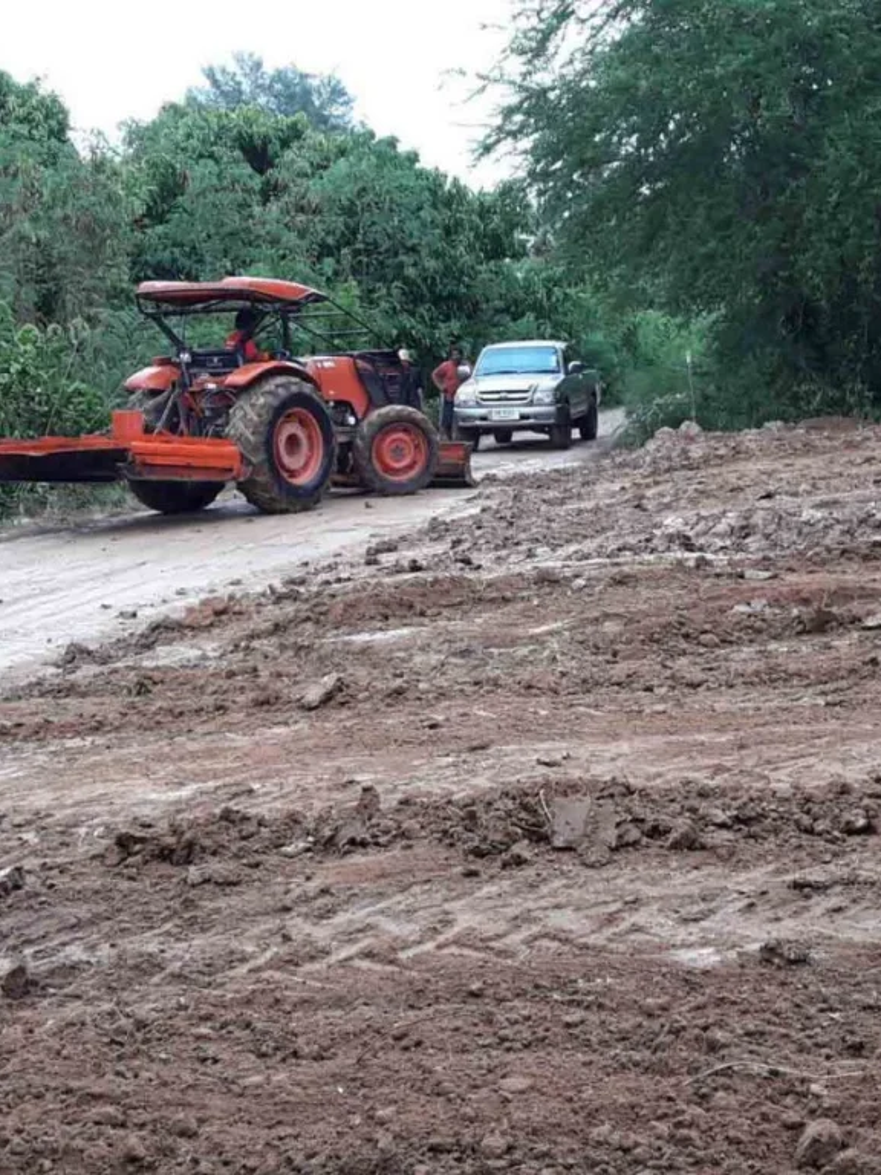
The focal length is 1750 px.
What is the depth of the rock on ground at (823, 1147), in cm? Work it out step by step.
Edge pixels: (796, 1145), (846, 1145)
Real span ≈ 9.5 cm
Span in the image = 846 − 796 = 50 px
Depth = focal length × real span ÷ span in the image = 1750 × 9.5 ÷ 50 = 332.5 cm
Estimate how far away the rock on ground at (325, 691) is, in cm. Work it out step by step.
Edge pixels: (301, 707), (342, 676)
Real span ≈ 22.3 cm
Span in the image = √((342 − 301)² + (707 − 676)²) = 51 px
Depth = focal length × real span ÷ span in the image = 1750 × 22.3 ÷ 51 = 765.2 cm
